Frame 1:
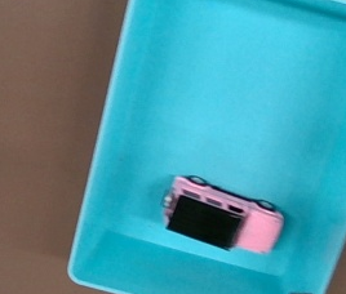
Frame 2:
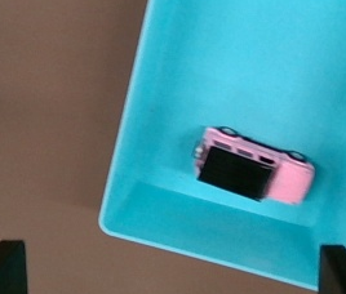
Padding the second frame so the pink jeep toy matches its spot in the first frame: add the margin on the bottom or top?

Top

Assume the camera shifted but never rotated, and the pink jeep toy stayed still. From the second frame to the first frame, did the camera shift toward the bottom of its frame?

No

